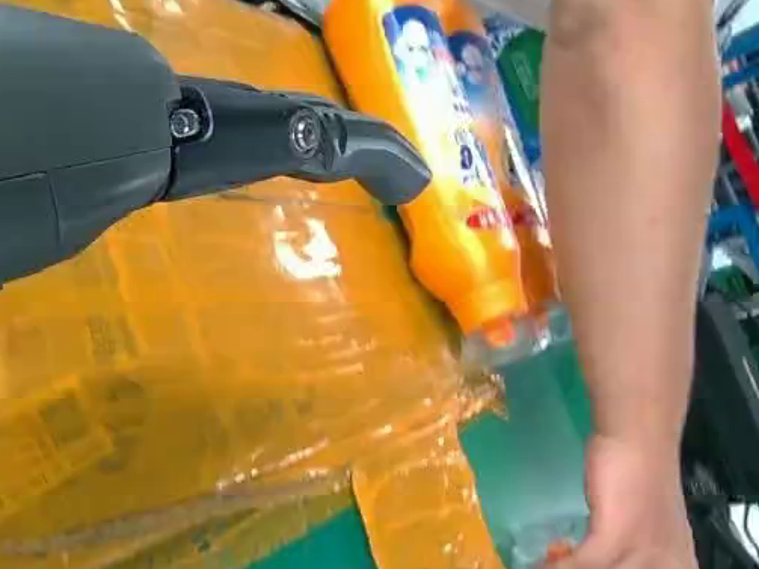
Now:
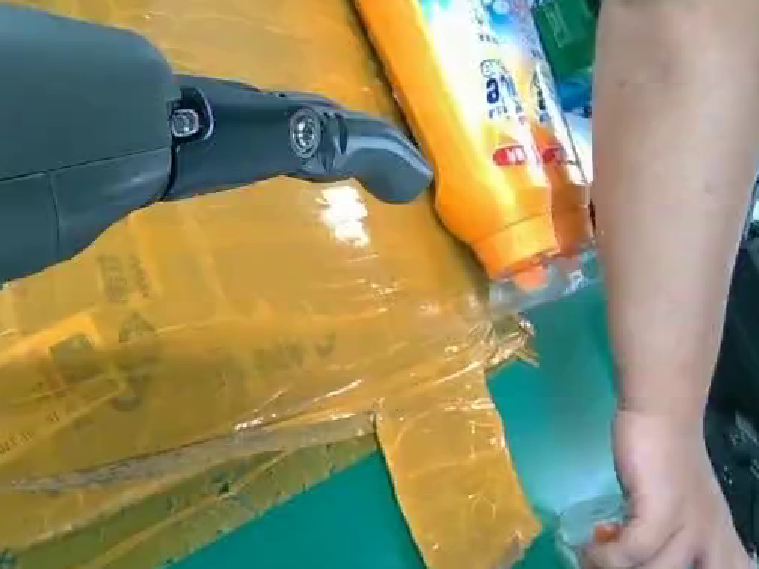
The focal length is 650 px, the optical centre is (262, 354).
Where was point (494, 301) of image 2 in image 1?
[466, 357]
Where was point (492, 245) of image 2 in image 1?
[465, 303]
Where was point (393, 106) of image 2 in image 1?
hidden
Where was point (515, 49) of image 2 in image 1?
[486, 117]
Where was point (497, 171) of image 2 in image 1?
[469, 234]
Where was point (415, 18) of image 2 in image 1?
[394, 86]
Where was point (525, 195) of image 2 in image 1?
[496, 257]
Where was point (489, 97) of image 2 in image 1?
[463, 163]
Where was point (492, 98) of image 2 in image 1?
[466, 165]
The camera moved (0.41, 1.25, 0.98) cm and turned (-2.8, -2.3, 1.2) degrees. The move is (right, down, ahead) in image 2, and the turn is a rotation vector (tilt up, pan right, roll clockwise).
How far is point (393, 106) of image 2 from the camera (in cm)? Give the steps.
Same point in image 1: hidden, so can't triangulate
Estimated depth: about 45.8 cm
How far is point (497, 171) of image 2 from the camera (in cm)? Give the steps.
Same point in image 1: (469, 234)
Lens distortion: small
With the camera's turn undone = (469, 234) rotated by (2.8, 2.3, -1.2) degrees = (498, 194)
Disparity in y = 194 - 171 = 23 px
Pixels from centre = 194 - 354 = -160 px
Depth = (focal length * move down - pixels from centre * move ahead) / disparity = (650 * 1.25 - (-160) * 0.98) / 23 = (812.5 - (-156.8)) / 23 = 969.3 / 23 = 42.1 cm
